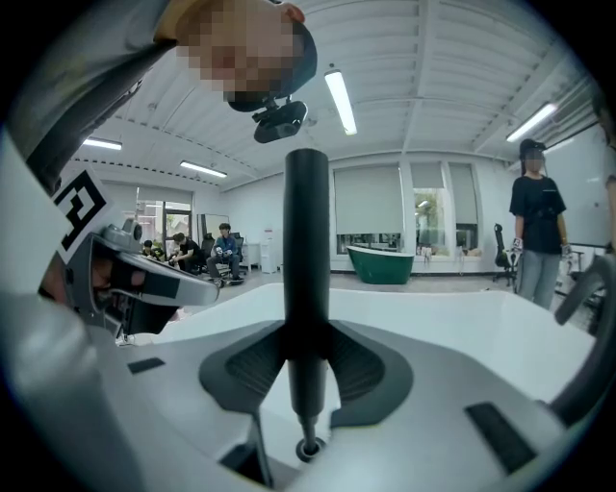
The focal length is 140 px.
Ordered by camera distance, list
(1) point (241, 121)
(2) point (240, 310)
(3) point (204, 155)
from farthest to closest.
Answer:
(3) point (204, 155), (1) point (241, 121), (2) point (240, 310)

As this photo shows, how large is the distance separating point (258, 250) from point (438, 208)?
14.811 feet

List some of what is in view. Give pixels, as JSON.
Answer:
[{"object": "holder ring", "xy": [309, 450]}]

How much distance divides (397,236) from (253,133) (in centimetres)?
350.2

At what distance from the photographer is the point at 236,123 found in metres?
1.760

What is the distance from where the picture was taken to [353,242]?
3223 mm

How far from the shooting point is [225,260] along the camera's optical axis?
2630 millimetres

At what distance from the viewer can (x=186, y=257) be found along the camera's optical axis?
2485 mm

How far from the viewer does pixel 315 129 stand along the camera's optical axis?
2143 millimetres

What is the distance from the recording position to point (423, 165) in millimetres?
2393

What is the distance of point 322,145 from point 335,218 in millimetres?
1631

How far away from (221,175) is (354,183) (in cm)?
307.4

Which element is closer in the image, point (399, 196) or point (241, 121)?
point (241, 121)

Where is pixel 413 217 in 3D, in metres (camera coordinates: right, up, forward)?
(2.127, 0.633, 2.599)

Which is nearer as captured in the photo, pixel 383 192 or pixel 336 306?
pixel 336 306

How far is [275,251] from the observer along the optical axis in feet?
11.458

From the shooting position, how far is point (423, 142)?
6.833 feet

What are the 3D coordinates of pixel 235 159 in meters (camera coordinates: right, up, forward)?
(-1.763, 2.070, 2.859)
